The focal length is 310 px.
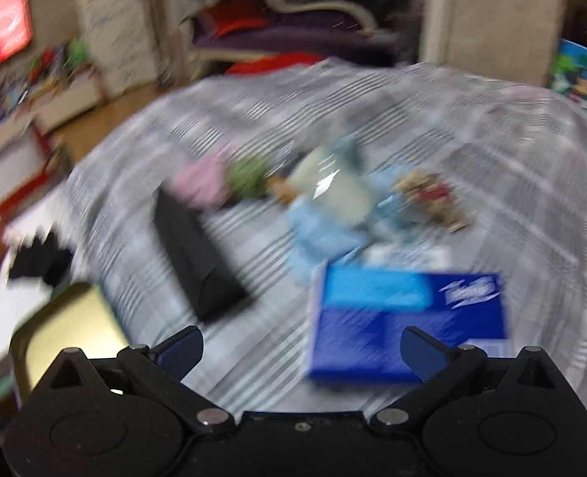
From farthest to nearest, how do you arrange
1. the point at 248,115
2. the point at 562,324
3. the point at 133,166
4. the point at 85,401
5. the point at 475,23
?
the point at 475,23 > the point at 248,115 > the point at 133,166 > the point at 562,324 > the point at 85,401

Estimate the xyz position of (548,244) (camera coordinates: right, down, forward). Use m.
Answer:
(0.334, 0.002, 0.302)

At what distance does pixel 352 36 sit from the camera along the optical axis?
138.1 cm

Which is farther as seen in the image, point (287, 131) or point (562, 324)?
point (287, 131)

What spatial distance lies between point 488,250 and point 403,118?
1.138 feet

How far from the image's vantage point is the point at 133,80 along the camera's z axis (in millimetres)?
2146

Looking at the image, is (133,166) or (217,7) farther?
(217,7)

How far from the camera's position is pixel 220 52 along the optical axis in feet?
5.54

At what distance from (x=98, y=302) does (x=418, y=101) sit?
68.8cm

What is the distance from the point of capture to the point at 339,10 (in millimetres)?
1527

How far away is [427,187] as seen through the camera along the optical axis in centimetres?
31.9

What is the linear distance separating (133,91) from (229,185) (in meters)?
2.51

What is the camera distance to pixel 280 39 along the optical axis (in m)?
1.39

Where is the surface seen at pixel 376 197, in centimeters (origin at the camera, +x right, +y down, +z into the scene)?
(8.4, -4.1, 30.1)

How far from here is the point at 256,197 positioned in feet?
1.28

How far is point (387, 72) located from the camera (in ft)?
2.03

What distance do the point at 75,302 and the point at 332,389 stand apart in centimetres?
40.4

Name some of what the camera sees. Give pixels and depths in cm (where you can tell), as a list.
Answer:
- small floral bag [433,199]: 31.0 cm
- pale blue cloth [326,230]: 27.5 cm
- pink pouch [204,182]: 37.7 cm
- blue tissue pack [406,321]
- black wedge-shaped case [198,258]: 26.3 cm
- plaid bed cover [502,156]: 46.0 cm
